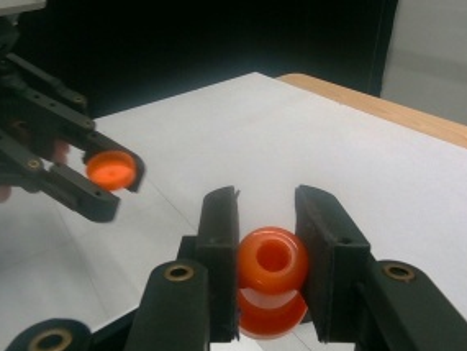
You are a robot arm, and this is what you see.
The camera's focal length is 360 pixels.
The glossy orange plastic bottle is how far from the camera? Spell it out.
Eighty-eight millimetres
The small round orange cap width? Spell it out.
Twenty-eight millimetres
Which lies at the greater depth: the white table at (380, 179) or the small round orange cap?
The white table
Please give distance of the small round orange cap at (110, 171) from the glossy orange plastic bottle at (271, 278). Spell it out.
One hundred forty millimetres
